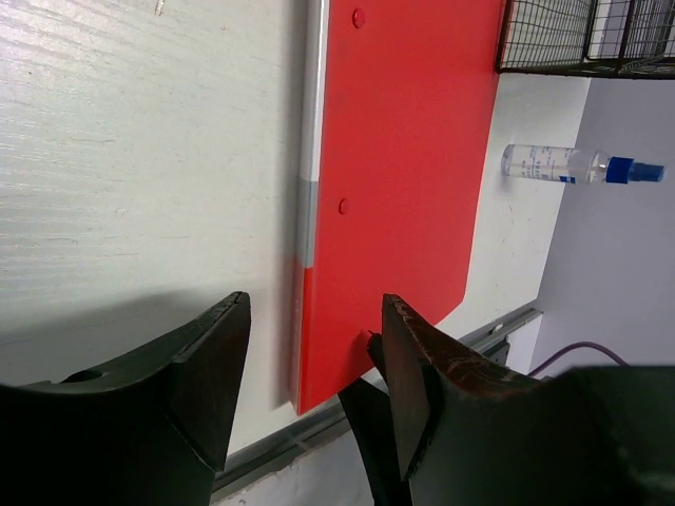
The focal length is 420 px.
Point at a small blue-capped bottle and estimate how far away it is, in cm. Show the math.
Position in the image: (571, 166)
Edges: (581, 182), (585, 150)
Size in the image = √((585 - 581)² + (182 - 150)²) = 32 px
Actual size ≈ 2.9 cm
Depth = focal length · actual size / size in the image = 420 · 2.9 / 32 = 38.1 cm
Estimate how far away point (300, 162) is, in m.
0.204
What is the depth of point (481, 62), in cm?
30.8
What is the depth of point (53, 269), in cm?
13.5
